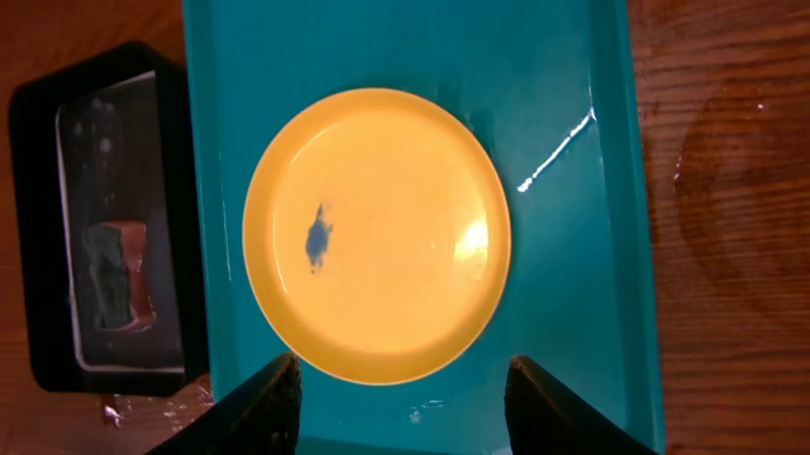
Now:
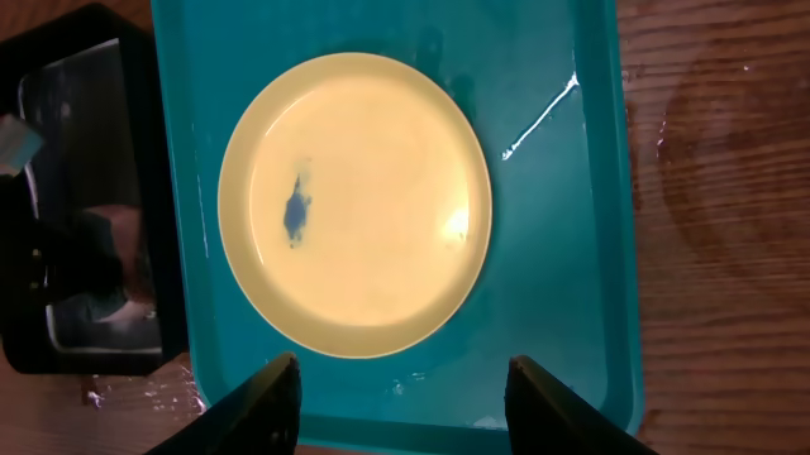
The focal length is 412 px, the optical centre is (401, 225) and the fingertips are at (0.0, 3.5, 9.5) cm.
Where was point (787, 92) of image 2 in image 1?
[802, 131]
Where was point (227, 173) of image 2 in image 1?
[252, 201]
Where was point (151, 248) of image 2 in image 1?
[177, 270]
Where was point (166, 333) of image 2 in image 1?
[188, 352]
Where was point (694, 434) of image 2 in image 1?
out of view
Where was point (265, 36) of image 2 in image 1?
[291, 71]
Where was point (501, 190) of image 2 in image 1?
[519, 221]
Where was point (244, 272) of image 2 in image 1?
[266, 297]
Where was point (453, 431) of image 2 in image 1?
out of view
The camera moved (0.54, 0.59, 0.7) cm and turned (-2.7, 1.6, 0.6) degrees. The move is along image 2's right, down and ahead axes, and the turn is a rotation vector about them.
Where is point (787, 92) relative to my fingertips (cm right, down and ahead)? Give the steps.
Same point in image 1: (802, 131)
Lens distortion: small
Without the rotation = (802, 131) rotated by (2.7, -1.6, -0.6) degrees = (784, 109)
Disparity in y = 109 - 92 = 17 px
Pixels from centre = 109 - 225 = -116 px
Depth = (focal length * move down - pixels from centre * move ahead) / disparity = (412 * 0.59 - (-116) * 0.7) / 17 = (243.08 - (-81.2)) / 17 = 324.28 / 17 = 19.1 cm
Right of the camera ≈ 18.1 cm
Down from the camera ≈ -6.2 cm
Offset = (right, down, depth) - fingertips = (18.1, -6.2, 19.1) - (0.0, 3.5, 9.5) = (18.1, -9.7, 9.6) cm
Would closing now pinch that exact spot? no
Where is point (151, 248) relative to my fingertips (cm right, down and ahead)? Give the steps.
Same point in image 1: (177, 270)
Lens distortion: small, but the shift is too small to rely on once the turn is undone
Depth by eye ≈ 29.1 cm
Right of the camera = (x - centre x) * depth / focal length = (151 - 401) * 29.1 / 412 = -17.7 cm
Down from the camera = (y - centre y) * depth / focal length = (248 - 225) * 29.1 / 412 = 1.6 cm
Offset = (right, down, depth) - fingertips = (-17.7, 1.6, 29.1) - (0.0, 3.5, 9.5) = (-17.7, -1.9, 19.6) cm
Would closing now pinch that exact spot? no
